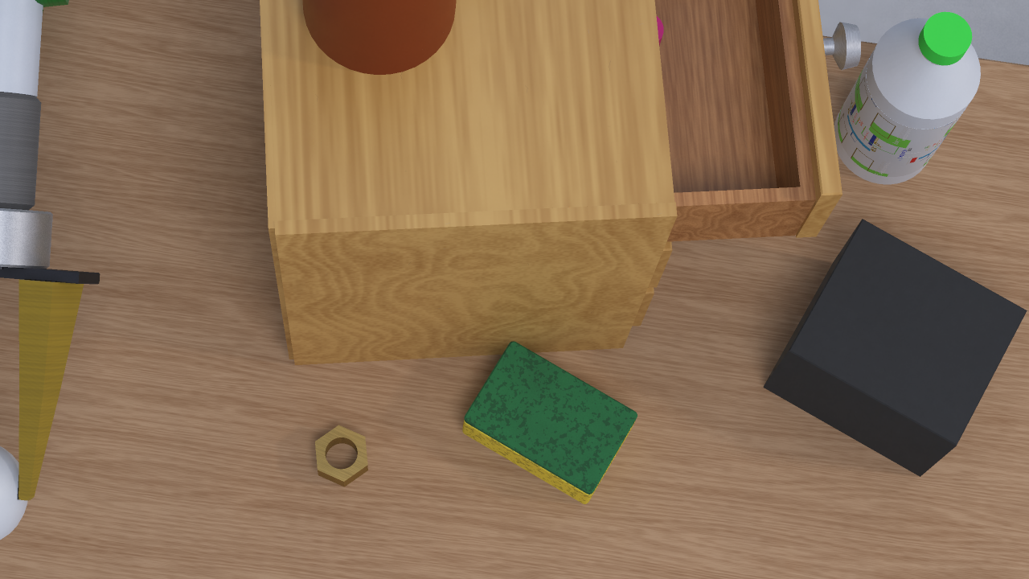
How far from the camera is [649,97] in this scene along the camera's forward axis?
1.138 meters

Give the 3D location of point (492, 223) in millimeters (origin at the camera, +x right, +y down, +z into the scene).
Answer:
(-12, -35, 1110)

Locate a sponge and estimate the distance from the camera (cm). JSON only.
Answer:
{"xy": [548, 422], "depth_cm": 131.2}

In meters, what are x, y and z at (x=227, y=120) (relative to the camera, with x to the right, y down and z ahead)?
(-0.193, -0.114, 1.400)

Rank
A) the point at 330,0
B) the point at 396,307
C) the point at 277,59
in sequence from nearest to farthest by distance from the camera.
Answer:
the point at 330,0 → the point at 277,59 → the point at 396,307

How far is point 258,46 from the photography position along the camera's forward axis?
1417mm

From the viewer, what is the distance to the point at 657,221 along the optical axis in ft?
3.689

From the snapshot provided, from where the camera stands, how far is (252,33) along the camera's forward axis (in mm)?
1420

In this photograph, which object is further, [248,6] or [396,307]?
[248,6]

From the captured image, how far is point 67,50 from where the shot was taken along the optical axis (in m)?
1.408

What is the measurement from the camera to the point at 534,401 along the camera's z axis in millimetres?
1315

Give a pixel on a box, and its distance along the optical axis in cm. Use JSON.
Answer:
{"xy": [895, 349], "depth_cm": 128.4}

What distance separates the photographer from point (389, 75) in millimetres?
1133

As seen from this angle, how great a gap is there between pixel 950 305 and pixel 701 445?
0.609ft

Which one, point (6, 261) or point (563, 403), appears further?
point (563, 403)

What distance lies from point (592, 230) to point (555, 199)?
3.0cm

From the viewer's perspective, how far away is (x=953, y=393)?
1.278 metres

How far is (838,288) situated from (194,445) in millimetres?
422

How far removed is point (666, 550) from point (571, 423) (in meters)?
0.105
